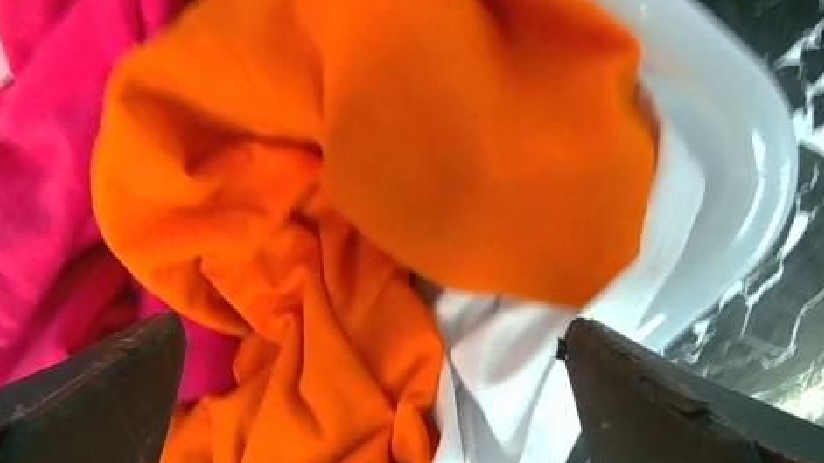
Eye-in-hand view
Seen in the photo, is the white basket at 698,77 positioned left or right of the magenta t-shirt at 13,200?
right

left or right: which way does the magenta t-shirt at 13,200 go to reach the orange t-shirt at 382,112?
right

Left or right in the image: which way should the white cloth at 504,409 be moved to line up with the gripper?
left

